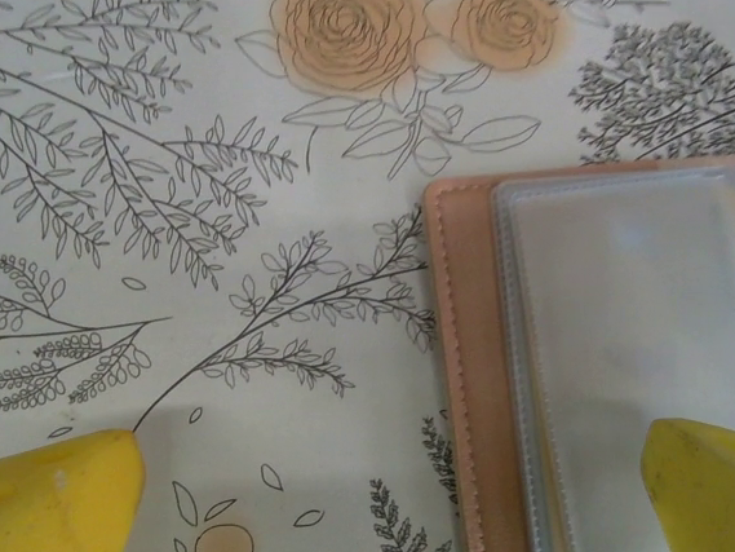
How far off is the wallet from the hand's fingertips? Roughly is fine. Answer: 7 cm.
